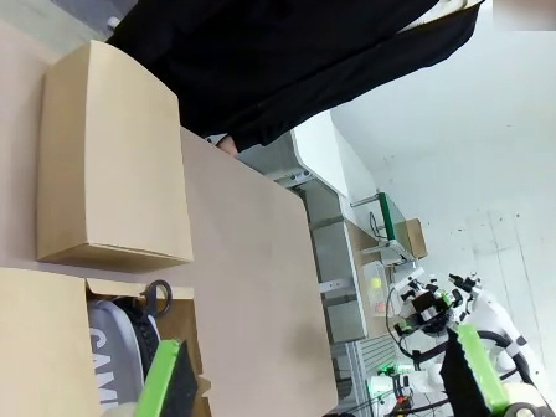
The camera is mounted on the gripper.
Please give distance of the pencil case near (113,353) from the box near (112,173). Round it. 0.19 m
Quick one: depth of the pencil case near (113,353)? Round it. 0.43 m
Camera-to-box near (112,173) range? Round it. 0.46 m
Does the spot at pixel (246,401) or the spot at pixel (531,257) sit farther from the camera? the spot at pixel (531,257)
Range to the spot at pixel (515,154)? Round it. 3.20 m
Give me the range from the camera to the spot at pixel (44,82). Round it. 0.50 m
